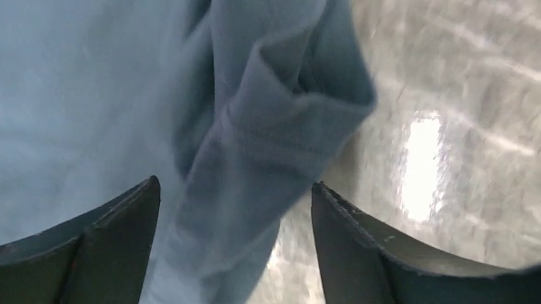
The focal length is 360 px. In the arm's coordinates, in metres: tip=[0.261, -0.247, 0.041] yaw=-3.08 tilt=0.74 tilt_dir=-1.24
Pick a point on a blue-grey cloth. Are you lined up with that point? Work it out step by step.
Blue-grey cloth: at (188, 56)
Spot straight below the gripper: (239, 185)
Gap right in the image: about -0.031 m
Gap up in the image: about 0.057 m
Image right, in the arm's axes = (cos(yaw), sin(yaw)) = (cos(-3.08), sin(-3.08)) = (-0.998, -0.062)
Image up, in the arm's axes = (-sin(yaw), cos(yaw)) = (0.062, -0.998)
Move = gap right * image right + gap up * image up = -0.031 * (-0.998, -0.062) + 0.057 * (0.062, -0.998) = (0.034, -0.055) m
Target = tip + move = (0.261, -0.247) + (0.034, -0.055) = (0.295, -0.302) m
Distance to move = sqrt(0.034^2 + (-0.055)^2) = 0.065 m
Lined up (within 0.02 m)? 0.065 >= 0.02, so no
